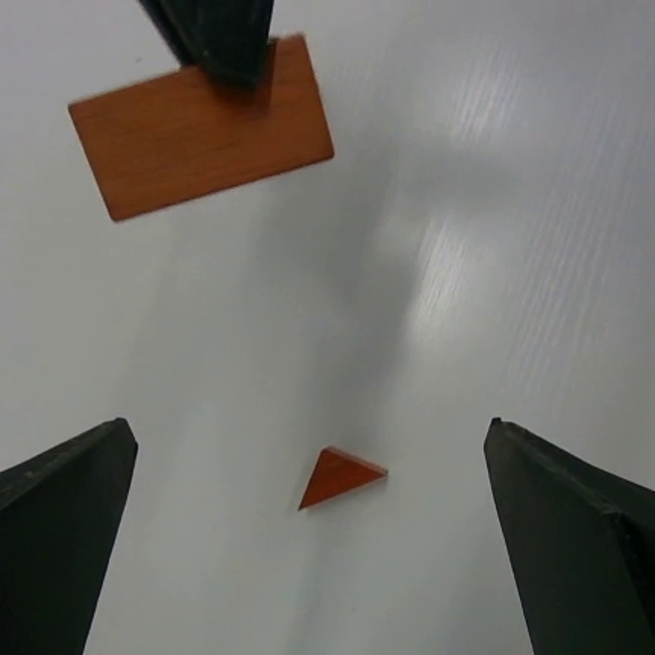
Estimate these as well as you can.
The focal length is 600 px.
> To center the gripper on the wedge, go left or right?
right
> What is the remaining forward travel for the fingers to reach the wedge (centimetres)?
10 centimeters
